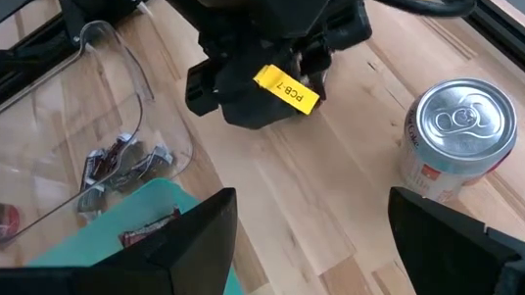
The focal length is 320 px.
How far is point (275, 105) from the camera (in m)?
0.223
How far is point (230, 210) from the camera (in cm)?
9.4
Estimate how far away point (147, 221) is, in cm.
36.4
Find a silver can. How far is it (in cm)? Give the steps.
Position in the image: (457, 136)
Endpoints: (421, 94), (482, 176)
Apparent size = √((482 - 421)² + (176 - 94)²) = 102 px
Real size ≈ 6.1 cm
Distance = focal length × real size / apparent size = 320 × 6.1 / 102 = 19.1 cm
